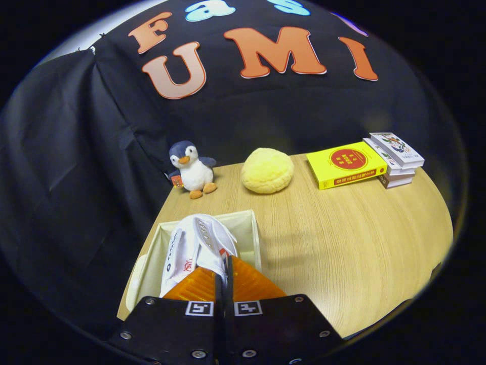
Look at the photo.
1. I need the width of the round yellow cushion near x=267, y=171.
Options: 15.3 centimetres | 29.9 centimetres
15.3 centimetres
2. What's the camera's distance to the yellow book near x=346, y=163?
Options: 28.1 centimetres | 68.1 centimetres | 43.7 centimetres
43.7 centimetres
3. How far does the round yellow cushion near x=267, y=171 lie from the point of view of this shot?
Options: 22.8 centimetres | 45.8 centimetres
45.8 centimetres
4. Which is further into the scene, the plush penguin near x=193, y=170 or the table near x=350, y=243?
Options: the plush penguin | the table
the plush penguin
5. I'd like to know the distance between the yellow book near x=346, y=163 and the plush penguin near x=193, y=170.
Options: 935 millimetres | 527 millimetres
527 millimetres
